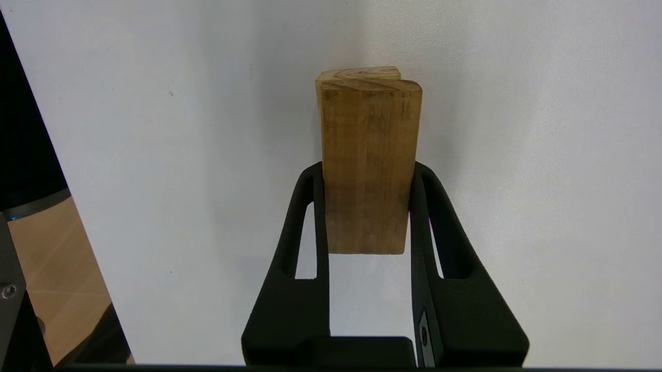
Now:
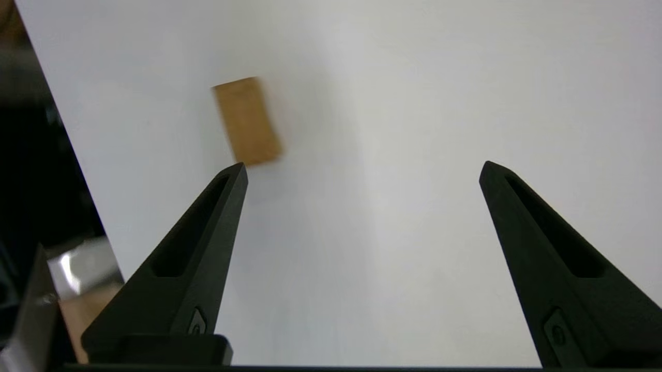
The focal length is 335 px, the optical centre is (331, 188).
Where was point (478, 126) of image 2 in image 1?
out of view
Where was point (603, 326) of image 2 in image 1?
on the gripper
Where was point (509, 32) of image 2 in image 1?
out of view
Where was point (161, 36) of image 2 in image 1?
out of view
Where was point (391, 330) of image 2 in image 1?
out of view
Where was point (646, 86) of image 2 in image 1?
out of view
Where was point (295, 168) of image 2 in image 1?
hidden
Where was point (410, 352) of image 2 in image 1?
out of view
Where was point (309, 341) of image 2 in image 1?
out of view
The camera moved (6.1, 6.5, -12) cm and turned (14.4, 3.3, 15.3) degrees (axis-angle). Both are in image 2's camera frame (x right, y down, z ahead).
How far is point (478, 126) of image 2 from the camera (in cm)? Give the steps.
Same point in image 1: out of view, so can't triangulate
Estimated depth ≈ 32.7 cm
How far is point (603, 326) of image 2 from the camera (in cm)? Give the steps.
Same point in image 1: it moves with the camera, so can't triangulate
Estimated depth ≈ 6.8 cm
